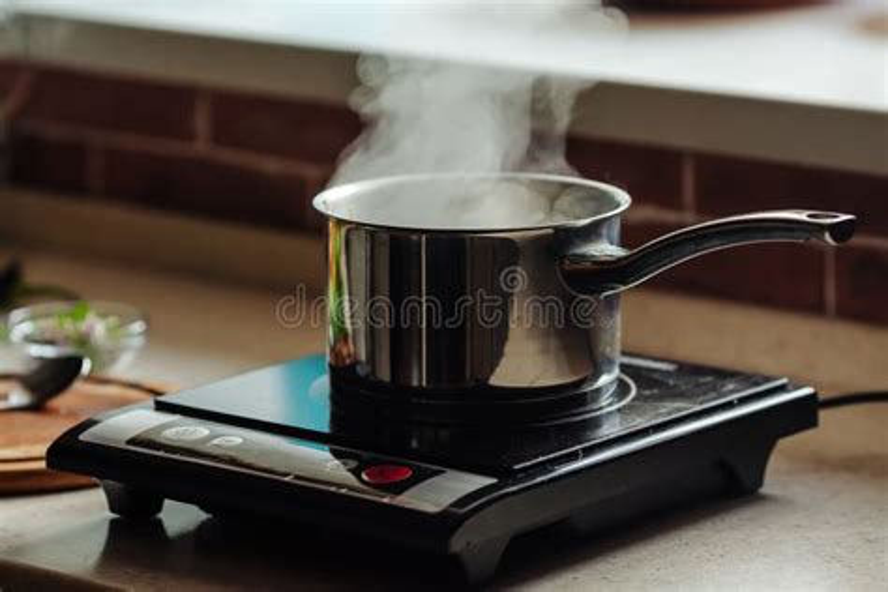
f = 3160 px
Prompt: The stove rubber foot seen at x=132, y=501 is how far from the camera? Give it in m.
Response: 1.669m from the camera.

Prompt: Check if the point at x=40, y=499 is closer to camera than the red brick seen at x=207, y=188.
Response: yep

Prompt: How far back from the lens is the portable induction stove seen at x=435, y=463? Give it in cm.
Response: It's roughly 159.3cm from the lens.

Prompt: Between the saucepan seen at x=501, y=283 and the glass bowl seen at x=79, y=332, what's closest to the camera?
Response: The saucepan, I think.

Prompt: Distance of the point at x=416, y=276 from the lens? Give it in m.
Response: About 1.622m.

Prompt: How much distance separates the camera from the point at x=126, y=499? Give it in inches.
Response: 65.7in or so.

